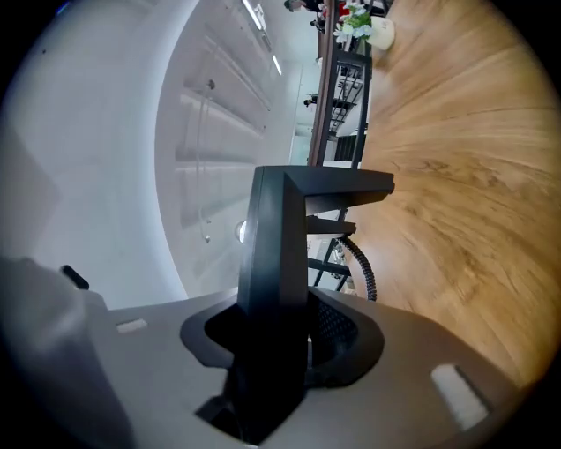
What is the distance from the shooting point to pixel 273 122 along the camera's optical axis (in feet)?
18.55

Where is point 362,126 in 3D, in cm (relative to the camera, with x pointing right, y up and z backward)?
(43.0, 51.5, -53.4)

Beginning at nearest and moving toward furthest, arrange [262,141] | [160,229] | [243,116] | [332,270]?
[332,270] → [160,229] → [243,116] → [262,141]

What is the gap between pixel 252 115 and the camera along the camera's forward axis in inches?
175.40

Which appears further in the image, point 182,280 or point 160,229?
point 182,280

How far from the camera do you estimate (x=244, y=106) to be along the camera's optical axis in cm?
374.4

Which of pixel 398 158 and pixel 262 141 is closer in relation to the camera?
pixel 398 158

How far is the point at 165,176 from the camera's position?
938 mm

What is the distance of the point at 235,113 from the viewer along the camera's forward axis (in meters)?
3.49

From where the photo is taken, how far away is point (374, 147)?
374 millimetres

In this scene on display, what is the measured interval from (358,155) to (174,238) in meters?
1.74

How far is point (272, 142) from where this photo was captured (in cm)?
613.4

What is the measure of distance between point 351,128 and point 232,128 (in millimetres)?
4189

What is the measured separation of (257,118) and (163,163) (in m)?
5.70

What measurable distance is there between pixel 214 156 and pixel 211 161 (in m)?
0.22

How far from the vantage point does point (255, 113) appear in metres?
4.57

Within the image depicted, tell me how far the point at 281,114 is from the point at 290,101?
0.83m

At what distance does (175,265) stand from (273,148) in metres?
6.74

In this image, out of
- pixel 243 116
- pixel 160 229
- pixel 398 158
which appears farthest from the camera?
pixel 243 116

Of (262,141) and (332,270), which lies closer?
(332,270)

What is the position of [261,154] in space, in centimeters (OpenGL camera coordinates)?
(-98.4, 359.9, -632.6)

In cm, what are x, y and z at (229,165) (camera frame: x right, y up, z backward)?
(-169.5, 196.8, -404.1)

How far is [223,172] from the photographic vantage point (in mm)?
3839
